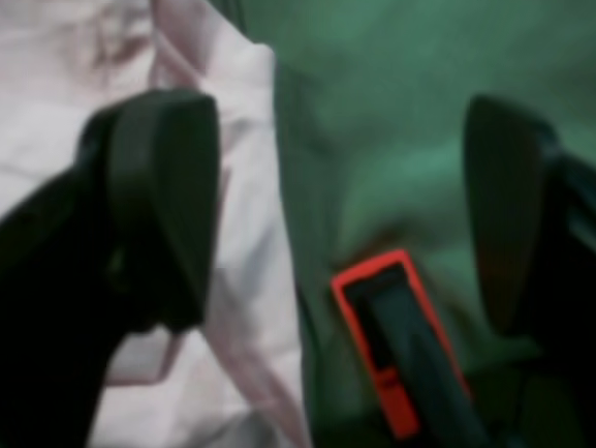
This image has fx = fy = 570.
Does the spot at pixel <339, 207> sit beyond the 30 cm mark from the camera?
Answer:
Nope.
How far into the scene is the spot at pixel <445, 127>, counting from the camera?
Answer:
It's 20.2 cm away.
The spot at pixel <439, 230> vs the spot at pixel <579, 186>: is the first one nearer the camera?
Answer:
Nope.
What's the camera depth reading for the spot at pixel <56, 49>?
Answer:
I'd estimate 19.7 cm.
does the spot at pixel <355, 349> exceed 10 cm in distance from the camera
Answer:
Yep.
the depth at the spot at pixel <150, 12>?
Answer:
Roughly 18.9 cm from the viewpoint.
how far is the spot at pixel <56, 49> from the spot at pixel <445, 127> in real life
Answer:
Around 13.9 cm.
